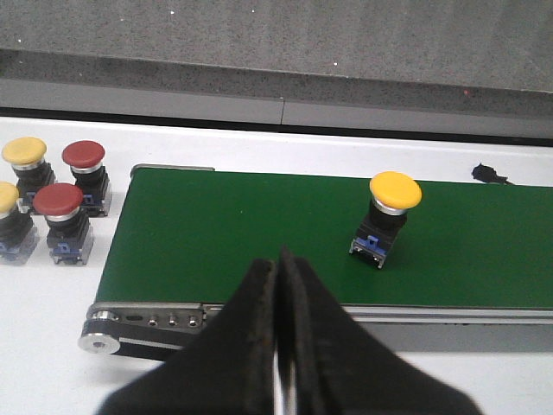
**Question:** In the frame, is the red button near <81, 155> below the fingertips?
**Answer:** no

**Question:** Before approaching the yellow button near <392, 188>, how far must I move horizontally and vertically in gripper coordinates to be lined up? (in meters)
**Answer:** right by 0.092 m, then down by 0.042 m

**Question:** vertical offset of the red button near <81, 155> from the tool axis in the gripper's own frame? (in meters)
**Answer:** down by 0.041 m

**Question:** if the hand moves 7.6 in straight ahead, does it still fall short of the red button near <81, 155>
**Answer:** yes

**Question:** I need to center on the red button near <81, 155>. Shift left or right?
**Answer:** left

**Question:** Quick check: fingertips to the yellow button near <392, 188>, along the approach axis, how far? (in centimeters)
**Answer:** about 21.0 cm

